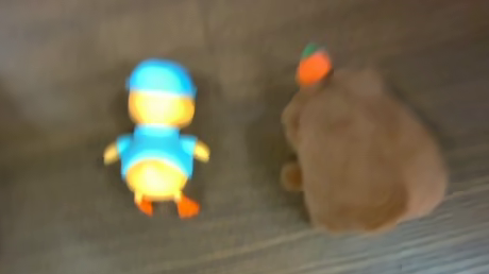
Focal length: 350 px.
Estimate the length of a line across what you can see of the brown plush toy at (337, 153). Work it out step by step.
True size ≈ 10.0 cm
Edge pixels: (289, 190), (404, 104)
Size in the image = sqrt((404 - 289)^2 + (190 - 104)^2) = 144 px
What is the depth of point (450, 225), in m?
0.267
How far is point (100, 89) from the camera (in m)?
0.299
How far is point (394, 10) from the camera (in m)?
0.285
